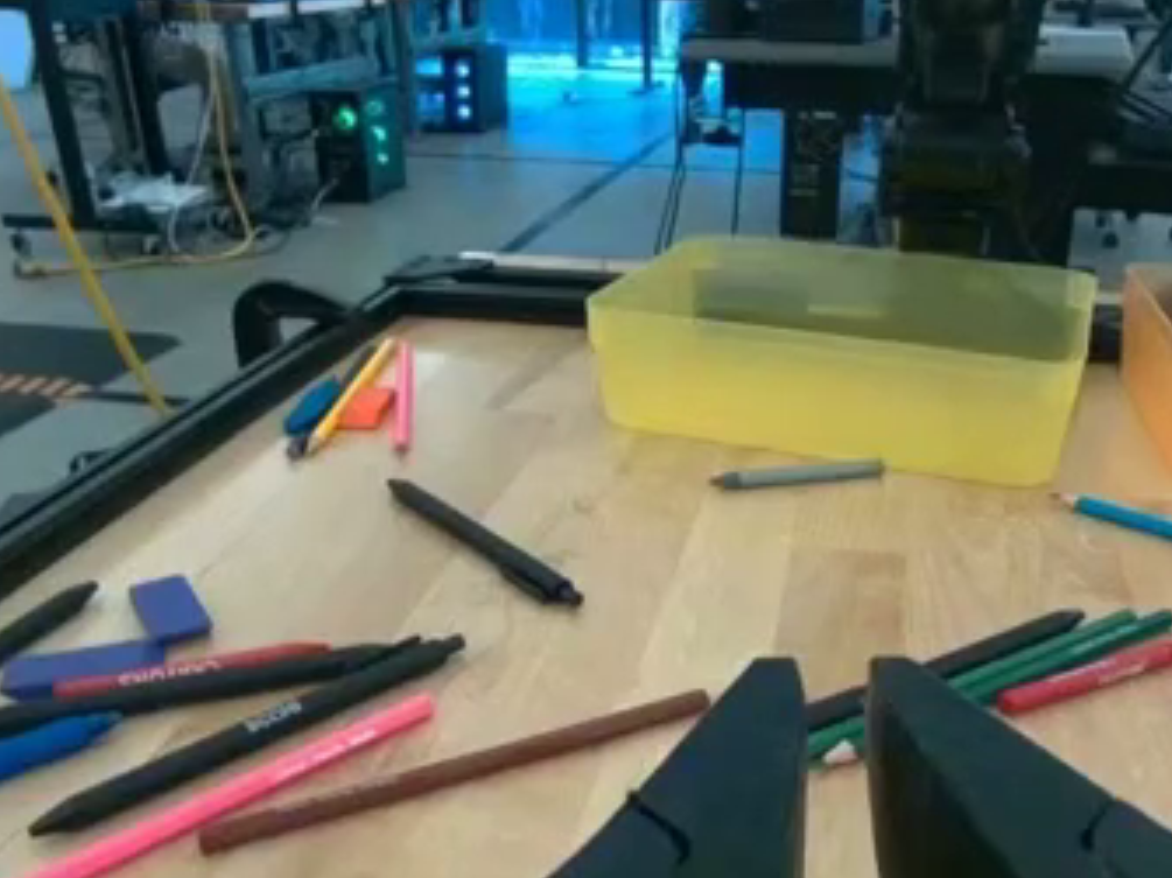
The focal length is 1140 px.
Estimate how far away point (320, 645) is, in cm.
41.6
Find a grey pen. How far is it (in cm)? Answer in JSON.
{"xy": [799, 473], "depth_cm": 55.2}
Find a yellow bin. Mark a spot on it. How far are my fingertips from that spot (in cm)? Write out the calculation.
Where the fingertips would meet: pixel (838, 718), depth ~ 11.0 cm
Yellow bin: pixel (830, 351), depth ~ 55.4 cm
Ahead = object depth - fingertip depth = 55.4 - 11.0 = 44.4 cm
Right of the fingertips ~ 3.8 cm
Down from the fingertips ~ -10.2 cm
Straight-line distance = sqrt(ahead**2 + right**2 + down**2) = sqrt(44.4**2 + 3.8**2 + (-10.2)**2) = 45.7 cm
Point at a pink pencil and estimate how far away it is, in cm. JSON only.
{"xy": [106, 855], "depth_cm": 31.4}
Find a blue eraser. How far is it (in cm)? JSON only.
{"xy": [169, 606], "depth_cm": 42.6}
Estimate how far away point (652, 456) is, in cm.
57.7
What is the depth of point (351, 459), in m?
0.564
